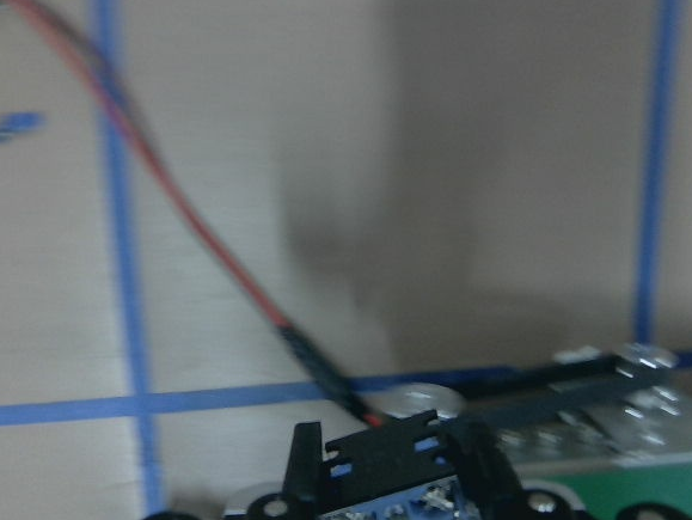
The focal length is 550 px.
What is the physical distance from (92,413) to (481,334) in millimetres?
186

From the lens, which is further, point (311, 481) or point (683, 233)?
point (683, 233)

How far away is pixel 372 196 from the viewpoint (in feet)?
0.808

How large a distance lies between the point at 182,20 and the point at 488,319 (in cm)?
18.8

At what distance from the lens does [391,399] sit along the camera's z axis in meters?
0.265

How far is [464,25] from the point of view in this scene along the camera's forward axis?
0.233 metres

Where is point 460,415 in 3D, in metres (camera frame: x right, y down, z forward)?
(0.036, 0.049, 0.176)

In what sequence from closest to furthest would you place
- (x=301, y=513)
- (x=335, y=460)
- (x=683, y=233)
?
(x=301, y=513)
(x=335, y=460)
(x=683, y=233)

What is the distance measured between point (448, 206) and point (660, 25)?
0.395 ft

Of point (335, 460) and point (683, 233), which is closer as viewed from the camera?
point (335, 460)

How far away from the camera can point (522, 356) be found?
0.267m

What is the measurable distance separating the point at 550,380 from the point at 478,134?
11.1 centimetres

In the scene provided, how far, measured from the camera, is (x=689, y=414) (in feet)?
0.703

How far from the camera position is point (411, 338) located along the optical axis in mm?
261

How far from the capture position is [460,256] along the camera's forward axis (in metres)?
0.255

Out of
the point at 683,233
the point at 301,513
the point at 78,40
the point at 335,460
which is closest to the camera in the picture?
the point at 301,513

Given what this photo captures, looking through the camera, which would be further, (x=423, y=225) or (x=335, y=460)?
(x=423, y=225)

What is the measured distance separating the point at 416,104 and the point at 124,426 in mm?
199

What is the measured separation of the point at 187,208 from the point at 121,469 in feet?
0.428

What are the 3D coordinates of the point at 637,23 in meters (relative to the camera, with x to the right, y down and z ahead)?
(0.127, -0.103, 0.238)

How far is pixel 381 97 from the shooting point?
23.7cm

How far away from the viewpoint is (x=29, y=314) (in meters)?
0.248

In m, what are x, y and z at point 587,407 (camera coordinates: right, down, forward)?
(0.093, 0.057, 0.213)
